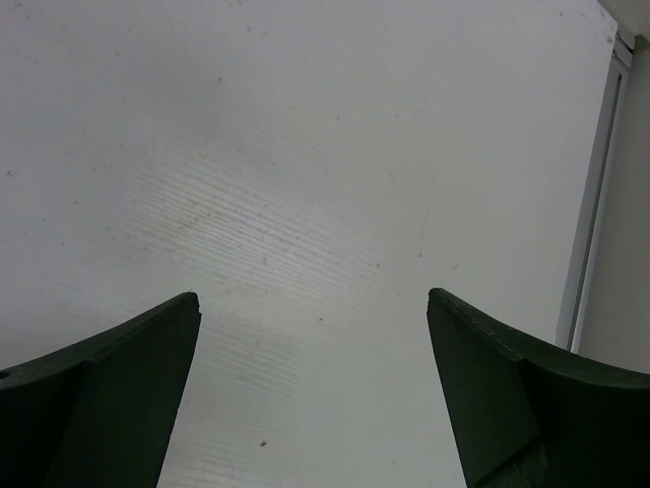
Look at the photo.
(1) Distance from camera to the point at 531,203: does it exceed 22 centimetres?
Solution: yes
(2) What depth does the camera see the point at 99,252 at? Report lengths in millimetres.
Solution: 223 millimetres
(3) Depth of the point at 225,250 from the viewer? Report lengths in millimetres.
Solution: 254 millimetres
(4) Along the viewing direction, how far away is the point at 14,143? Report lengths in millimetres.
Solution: 210 millimetres
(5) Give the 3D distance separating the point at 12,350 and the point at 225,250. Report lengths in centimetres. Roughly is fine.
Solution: 12 centimetres
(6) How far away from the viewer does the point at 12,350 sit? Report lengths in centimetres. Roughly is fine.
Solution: 20 centimetres
